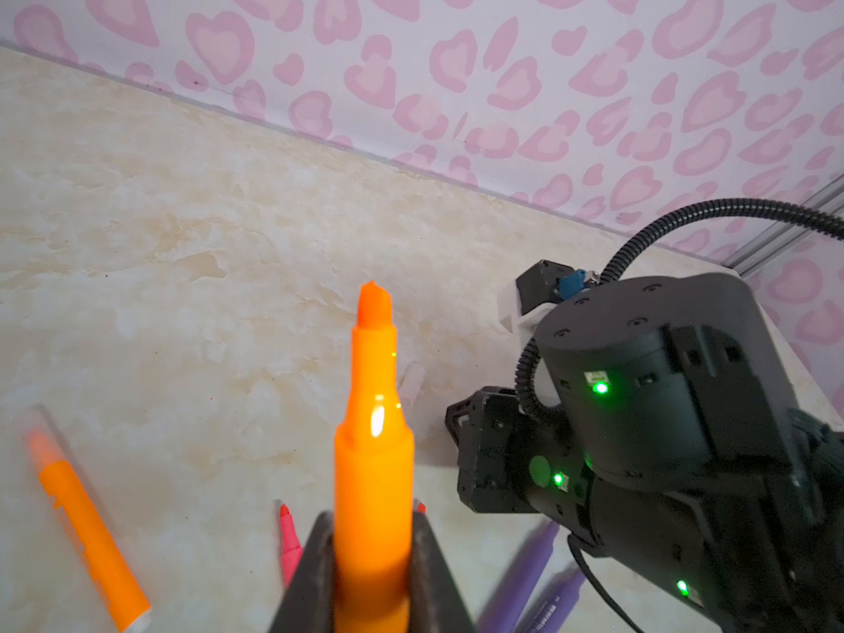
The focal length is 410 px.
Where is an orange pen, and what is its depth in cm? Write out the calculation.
Position in the image: (373, 435)
Edges: (335, 474), (412, 475)
Span in the image = √((412 - 335)² + (475 - 474)²) = 77 px
Physical span ≈ 1.3 cm
Distance = focal length · physical span / span in the image = 410 · 1.3 / 77 = 6.9 cm
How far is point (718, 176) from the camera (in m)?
0.618
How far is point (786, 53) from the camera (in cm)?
49.3
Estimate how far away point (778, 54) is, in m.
0.493
